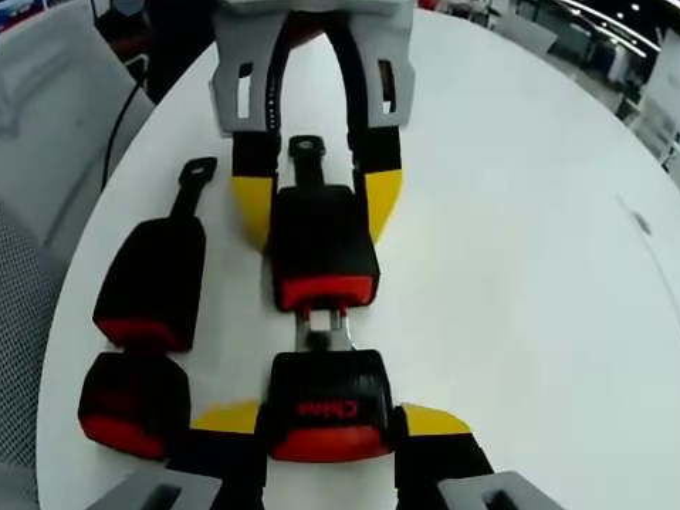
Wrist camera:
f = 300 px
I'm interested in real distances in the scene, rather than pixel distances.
What's the spatial distance between the point at (348,318) and the point at (462,382)? Answer: 73 mm
What's the depth to the point at (328,453)? Answer: 96 mm
Pick the farther one: the point at (256,49) or the point at (462,382). Answer: the point at (462,382)
What's the range from the camera to the point at (348,318)? Answer: 161 mm
